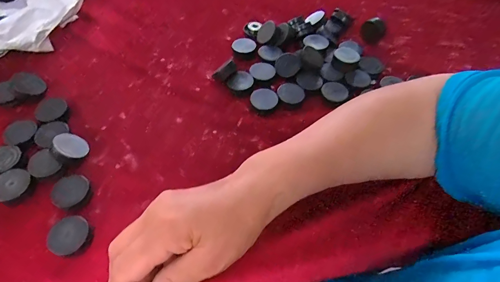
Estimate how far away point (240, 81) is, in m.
0.368
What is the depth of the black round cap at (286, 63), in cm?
37.9
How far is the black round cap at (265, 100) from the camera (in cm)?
35.3
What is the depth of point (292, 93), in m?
0.359
